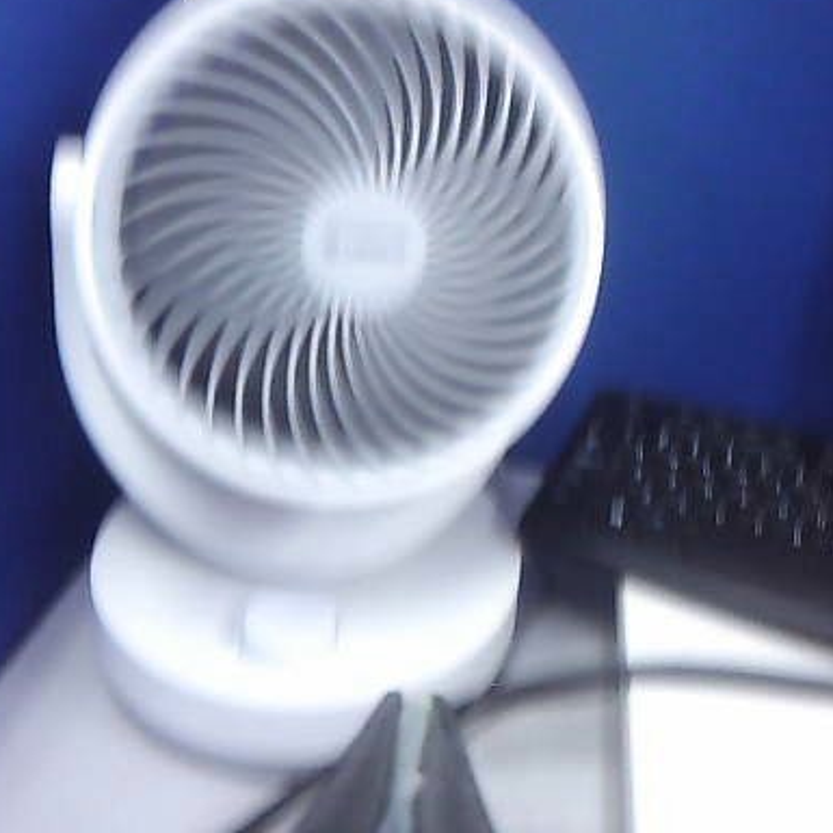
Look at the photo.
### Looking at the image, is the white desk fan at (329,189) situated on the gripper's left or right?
Left.

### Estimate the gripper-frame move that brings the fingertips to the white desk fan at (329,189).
Left by 0.057 metres, down by 0.050 metres, forward by 0.262 metres.

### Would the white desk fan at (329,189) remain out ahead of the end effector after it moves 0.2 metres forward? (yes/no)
Yes.

